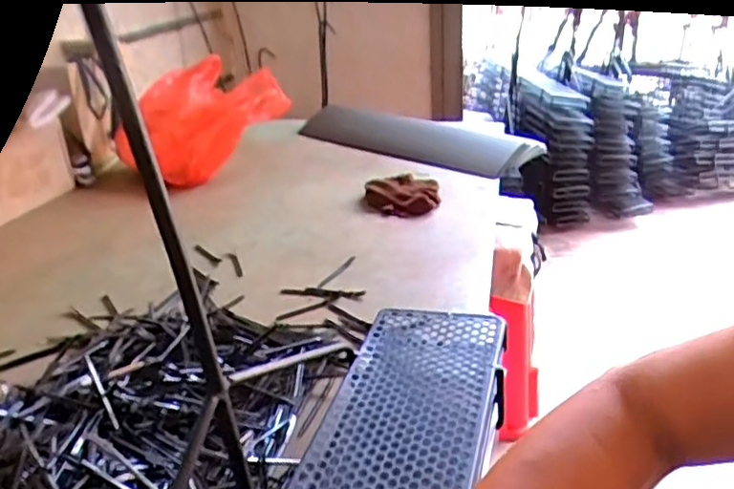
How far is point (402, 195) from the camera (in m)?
1.126
